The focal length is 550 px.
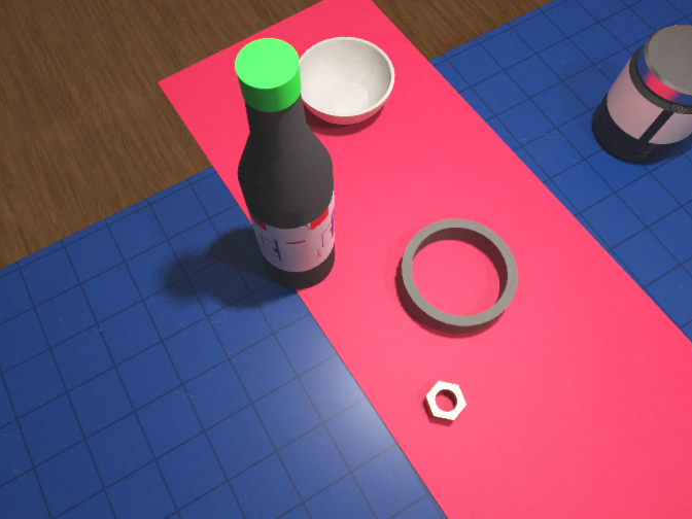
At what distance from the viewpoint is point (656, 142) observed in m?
0.475

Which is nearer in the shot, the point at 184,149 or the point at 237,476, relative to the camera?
the point at 237,476

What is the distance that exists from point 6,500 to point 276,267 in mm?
261

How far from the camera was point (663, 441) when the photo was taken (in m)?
0.413

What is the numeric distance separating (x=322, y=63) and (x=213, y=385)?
1.035 ft

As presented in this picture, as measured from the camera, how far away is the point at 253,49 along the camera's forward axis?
0.258 metres

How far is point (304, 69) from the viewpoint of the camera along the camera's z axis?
512 millimetres

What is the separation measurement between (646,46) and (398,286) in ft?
0.898

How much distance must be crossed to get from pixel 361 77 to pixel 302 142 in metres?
0.262

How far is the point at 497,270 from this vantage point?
1.516ft

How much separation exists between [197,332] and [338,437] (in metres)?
0.141

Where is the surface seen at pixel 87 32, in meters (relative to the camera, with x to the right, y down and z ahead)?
(-0.733, -0.643, 1.524)

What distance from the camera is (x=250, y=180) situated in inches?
12.62

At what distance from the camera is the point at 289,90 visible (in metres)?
0.257

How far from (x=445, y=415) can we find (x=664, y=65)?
0.319 metres

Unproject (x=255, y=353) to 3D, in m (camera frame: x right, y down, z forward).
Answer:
(-0.072, 0.076, 0.437)

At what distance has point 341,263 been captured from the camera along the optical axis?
0.466 meters

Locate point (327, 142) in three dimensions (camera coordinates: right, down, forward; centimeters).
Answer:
(-1.7, -11.0, 51.3)

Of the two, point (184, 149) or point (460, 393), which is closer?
point (460, 393)

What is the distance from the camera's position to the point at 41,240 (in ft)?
4.177
